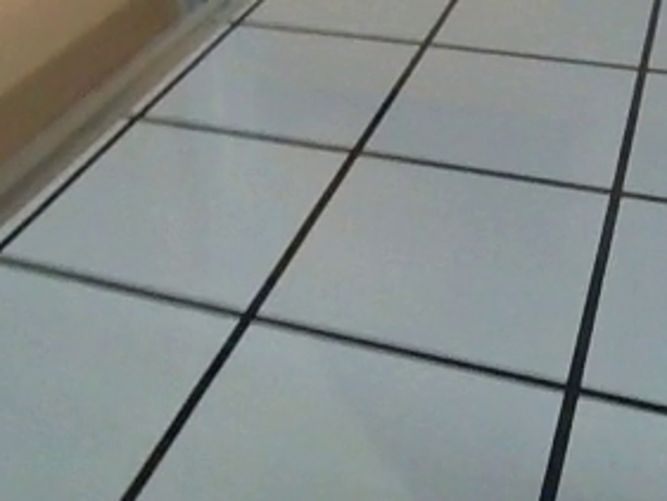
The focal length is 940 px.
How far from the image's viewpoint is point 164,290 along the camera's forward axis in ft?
1.01

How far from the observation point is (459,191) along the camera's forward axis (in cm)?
34.3

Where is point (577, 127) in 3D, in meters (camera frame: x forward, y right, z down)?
(0.374, 0.098, -0.050)

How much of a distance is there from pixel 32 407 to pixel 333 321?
91 mm

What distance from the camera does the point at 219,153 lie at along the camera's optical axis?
1.224 feet

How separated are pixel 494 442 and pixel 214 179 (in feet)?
0.52

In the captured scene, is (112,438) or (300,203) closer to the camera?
(112,438)

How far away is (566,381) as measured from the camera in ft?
0.88

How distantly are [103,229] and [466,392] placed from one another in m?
0.15

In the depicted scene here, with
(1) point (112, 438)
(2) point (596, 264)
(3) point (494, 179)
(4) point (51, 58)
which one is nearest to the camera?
(1) point (112, 438)

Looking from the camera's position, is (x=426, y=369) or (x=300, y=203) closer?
(x=426, y=369)

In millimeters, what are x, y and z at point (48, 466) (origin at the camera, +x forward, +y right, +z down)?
(252, -75, 57)

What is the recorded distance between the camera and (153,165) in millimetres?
369

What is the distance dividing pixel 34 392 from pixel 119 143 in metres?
0.14

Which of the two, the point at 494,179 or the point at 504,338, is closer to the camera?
the point at 504,338

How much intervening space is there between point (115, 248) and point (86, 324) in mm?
39

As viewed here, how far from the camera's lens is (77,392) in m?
0.27

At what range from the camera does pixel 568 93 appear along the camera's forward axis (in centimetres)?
39.7

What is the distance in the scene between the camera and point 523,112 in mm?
386

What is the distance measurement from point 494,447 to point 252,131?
18.5 cm

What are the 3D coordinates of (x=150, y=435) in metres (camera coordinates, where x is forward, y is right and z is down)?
(0.259, -0.050, 0.050)

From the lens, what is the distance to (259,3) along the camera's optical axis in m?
0.49

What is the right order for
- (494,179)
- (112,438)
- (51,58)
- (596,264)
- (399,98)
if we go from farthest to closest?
1. (51,58)
2. (399,98)
3. (494,179)
4. (596,264)
5. (112,438)
